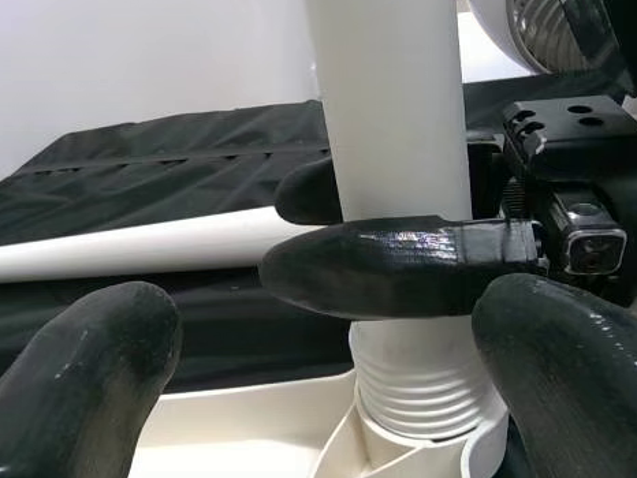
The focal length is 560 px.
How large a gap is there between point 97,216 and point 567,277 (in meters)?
0.36

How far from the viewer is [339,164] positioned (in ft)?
0.53

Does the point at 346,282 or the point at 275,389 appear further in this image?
the point at 275,389

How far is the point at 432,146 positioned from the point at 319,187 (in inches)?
2.33

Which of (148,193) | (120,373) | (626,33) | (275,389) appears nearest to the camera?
(120,373)

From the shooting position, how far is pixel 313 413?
8.98 inches

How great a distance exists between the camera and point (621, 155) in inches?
5.74

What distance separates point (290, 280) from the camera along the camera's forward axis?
16.2 centimetres

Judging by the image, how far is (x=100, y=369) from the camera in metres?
0.07

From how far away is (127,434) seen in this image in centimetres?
7.6

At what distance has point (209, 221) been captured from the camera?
0.33 metres

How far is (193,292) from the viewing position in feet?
1.02

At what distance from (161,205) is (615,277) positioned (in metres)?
0.33

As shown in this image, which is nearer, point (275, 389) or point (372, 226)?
point (372, 226)

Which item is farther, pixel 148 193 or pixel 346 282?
pixel 148 193

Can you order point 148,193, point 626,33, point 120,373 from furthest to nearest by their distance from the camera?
point 148,193, point 626,33, point 120,373

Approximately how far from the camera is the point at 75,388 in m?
0.06

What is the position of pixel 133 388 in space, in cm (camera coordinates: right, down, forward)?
(-2.7, 2.2, 7.8)

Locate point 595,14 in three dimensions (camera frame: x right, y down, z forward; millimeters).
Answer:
(59, -48, 126)

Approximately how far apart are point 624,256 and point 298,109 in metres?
0.44

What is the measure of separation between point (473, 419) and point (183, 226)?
0.21 metres

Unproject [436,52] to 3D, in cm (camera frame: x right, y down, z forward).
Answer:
(2.9, -4.6, 14.3)

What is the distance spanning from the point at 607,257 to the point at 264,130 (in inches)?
16.20
